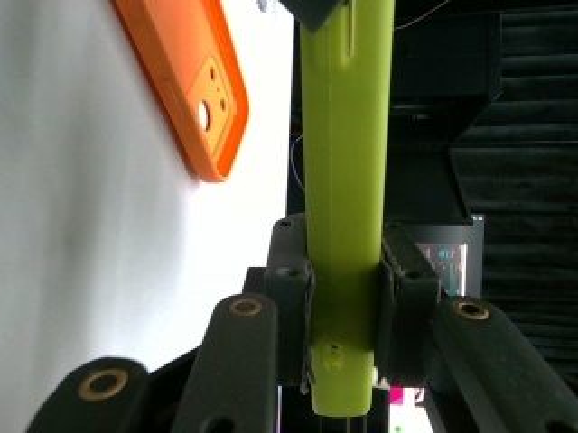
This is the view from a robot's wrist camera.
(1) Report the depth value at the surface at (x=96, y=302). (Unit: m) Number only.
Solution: 0.135
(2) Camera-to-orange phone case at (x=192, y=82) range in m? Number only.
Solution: 0.194
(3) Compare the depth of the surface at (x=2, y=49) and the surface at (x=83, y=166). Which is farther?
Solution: surface at (x=83, y=166)
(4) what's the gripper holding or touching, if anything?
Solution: It's holding a long lime-green object, seen edge-on, that looks like a phone case.
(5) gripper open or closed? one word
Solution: Closed
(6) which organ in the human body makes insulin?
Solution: The pancreas
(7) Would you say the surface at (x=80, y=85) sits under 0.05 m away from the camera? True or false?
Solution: false
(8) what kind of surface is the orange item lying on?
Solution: It's lying on a smooth white surface, like a tabletop.
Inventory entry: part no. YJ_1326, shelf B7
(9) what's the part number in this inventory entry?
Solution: The part number is YJ_1326.
